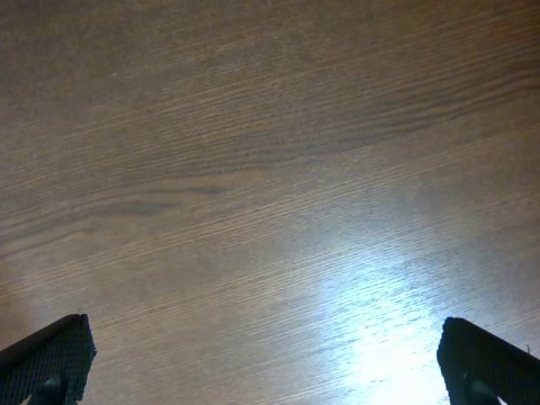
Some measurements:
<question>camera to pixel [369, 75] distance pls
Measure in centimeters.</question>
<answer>26.8 cm.</answer>
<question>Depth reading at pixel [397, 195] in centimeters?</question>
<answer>28.5 cm.</answer>
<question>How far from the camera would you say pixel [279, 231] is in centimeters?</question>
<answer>27.8 cm.</answer>
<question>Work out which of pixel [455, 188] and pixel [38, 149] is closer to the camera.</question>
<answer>Pixel [38, 149].</answer>
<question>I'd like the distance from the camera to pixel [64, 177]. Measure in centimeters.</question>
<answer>25.2 cm.</answer>
